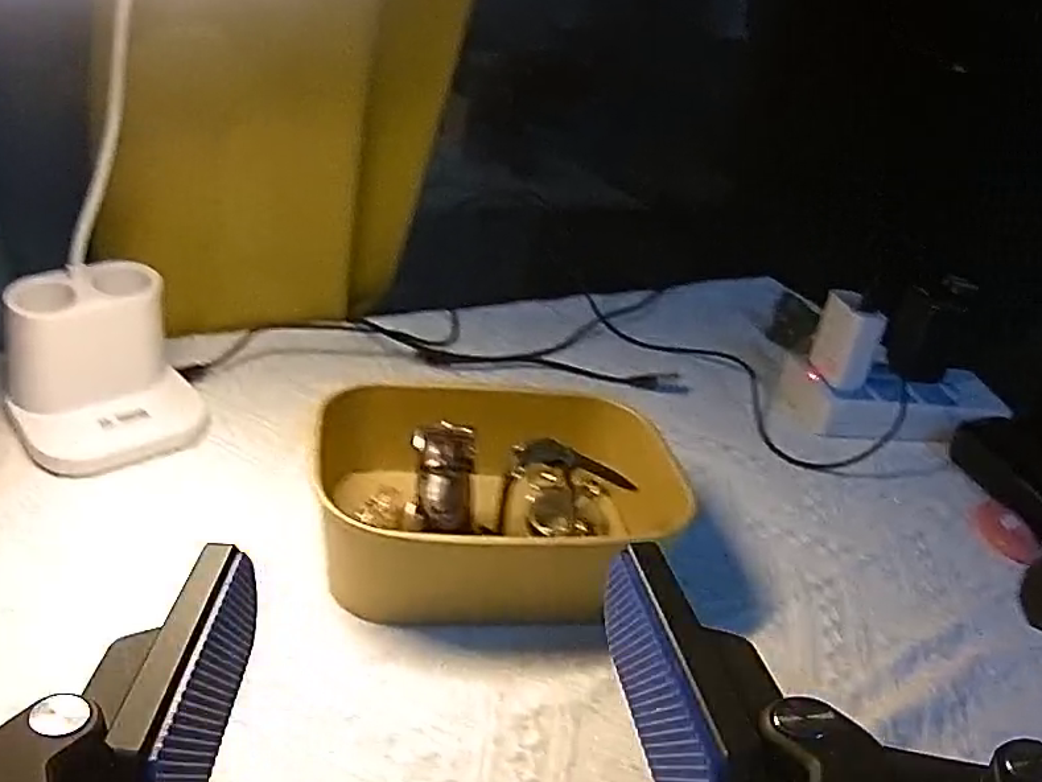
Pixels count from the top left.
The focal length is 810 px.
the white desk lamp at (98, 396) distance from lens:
0.417 metres
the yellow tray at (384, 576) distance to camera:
0.310 metres
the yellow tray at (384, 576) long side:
0.174 metres
